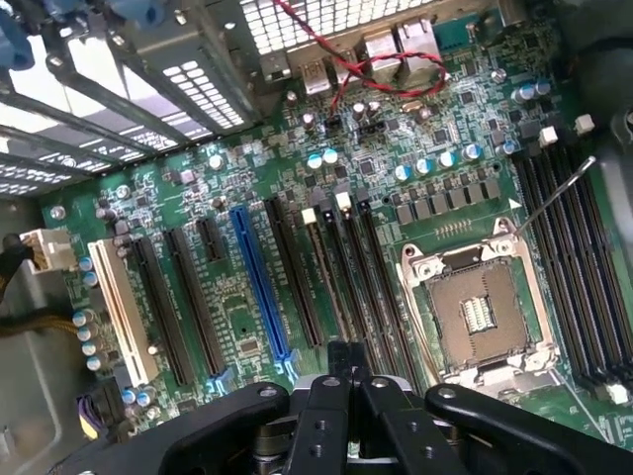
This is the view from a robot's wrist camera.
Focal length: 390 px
### Camera distance of the CPU socket at (481, 314)? Round it. Reply in plain English.
The distance between the lens and the CPU socket at (481, 314) is 9 in.

### For this image, determine the depth of the point at (312, 163). Round it. Reply in plain English.
The estimated depth of the point at (312, 163) from the camera is 9 in.

### Range to the point at (295, 237)? Round it. Reply in plain English.
The distance from the camera to the point at (295, 237) is 9 in.

### How far away does the point at (560, 256) sit from the point where this was shot? Round it. Reply in plain English.
By my estimate, the point at (560, 256) is 9 in from the camera.

### Which one is more in the foreground, the point at (17, 203) or the point at (612, 40)? Reply in plain English.
Comparing the point at (17, 203) with the point at (612, 40), the nearer to the camera is the point at (612, 40).

### Camera distance of the point at (594, 220)? Round it. Reply in plain English.
The estimated depth of the point at (594, 220) from the camera is 9 in.

### The CPU socket at (481, 314) to the point at (17, 203), how far? Round it. Reply in plain English.
From the CPU socket at (481, 314) to the point at (17, 203) it is 11 in.

### Camera-to-point at (217, 380) range? Round it. Reply in plain English.
The camera sees the point at (217, 380) at a depth of 9 in.

